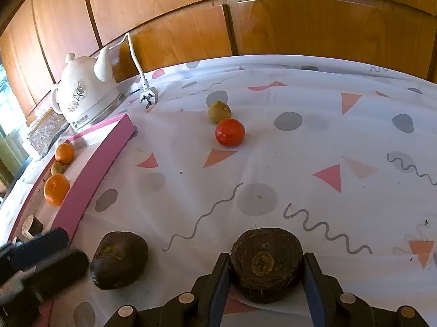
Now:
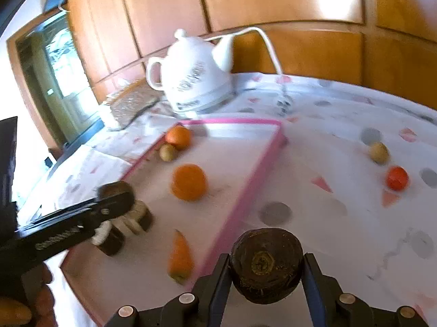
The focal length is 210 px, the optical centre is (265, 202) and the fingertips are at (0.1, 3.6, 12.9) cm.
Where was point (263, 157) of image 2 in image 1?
[93, 154]
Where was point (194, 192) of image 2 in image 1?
[60, 199]
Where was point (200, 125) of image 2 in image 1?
[80, 138]
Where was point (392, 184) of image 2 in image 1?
[220, 139]
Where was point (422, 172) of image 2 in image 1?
[278, 118]
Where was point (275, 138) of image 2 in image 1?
[111, 133]
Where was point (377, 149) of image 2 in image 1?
[212, 108]
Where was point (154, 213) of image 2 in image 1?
[43, 223]
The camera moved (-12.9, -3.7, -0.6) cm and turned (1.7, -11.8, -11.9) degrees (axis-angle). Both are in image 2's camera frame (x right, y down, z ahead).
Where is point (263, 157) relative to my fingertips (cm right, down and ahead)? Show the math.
Same point in image 1: (93, 154)
Lens distortion: too large to triangulate
Depth by eye: about 20.9 cm
Right of the camera = (x - centre x) * depth / focal length = (263 - 265) * 20.9 / 210 = -0.2 cm
Down from the camera = (y - centre y) * depth / focal length = (157 - 202) * 20.9 / 210 = -4.5 cm
Offset = (right, down, depth) - fingertips = (-0.2, -4.5, 20.9) - (0.1, 3.6, 12.9) = (-0.3, -8.1, 8.0) cm
Would closing now pinch that exact spot? no
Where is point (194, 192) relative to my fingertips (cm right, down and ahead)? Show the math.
Same point in image 1: (60, 199)
Lens distortion: too large to triangulate
Depth by eye: about 20.7 cm
Right of the camera: about -7.3 cm
Down from the camera: about -1.0 cm
Offset = (right, down, depth) - fingertips = (-7.3, -1.0, 20.7) - (0.1, 3.6, 12.9) = (-7.4, -4.6, 7.8) cm
Would closing now pinch that exact spot? no
